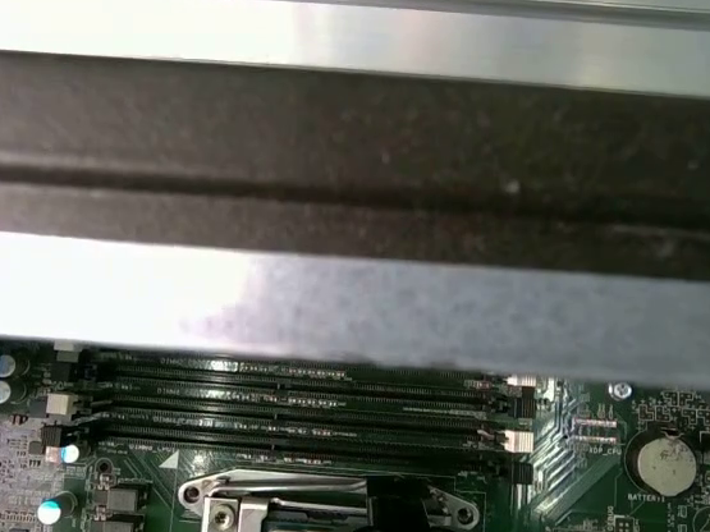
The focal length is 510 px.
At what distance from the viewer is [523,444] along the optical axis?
0.16m

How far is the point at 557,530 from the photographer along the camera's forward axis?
16.9cm

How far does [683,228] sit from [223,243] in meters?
0.03

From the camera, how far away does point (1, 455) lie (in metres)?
0.17

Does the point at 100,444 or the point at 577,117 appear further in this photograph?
the point at 100,444

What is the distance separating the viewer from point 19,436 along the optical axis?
17.4 cm

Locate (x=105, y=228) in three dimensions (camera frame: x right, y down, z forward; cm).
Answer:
(-1.6, -0.2, 3.2)

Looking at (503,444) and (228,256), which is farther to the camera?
(503,444)

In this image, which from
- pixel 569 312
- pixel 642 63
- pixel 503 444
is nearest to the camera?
pixel 569 312

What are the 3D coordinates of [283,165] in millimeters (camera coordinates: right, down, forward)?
(-4, -6, 32)

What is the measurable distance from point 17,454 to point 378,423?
127mm

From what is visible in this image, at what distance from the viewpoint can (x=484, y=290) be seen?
0.104 feet

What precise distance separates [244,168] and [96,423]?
171 millimetres

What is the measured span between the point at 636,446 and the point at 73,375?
0.19 meters

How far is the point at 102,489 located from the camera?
17.1 cm

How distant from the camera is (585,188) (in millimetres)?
31

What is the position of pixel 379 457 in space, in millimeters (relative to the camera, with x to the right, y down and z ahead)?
(8, 65, 171)

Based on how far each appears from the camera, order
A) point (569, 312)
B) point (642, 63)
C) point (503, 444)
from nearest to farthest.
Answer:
point (569, 312) → point (503, 444) → point (642, 63)

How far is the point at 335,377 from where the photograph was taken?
17.5 centimetres

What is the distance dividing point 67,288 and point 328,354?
0.02 meters

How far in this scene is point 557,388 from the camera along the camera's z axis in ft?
0.58

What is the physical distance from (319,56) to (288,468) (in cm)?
16.0
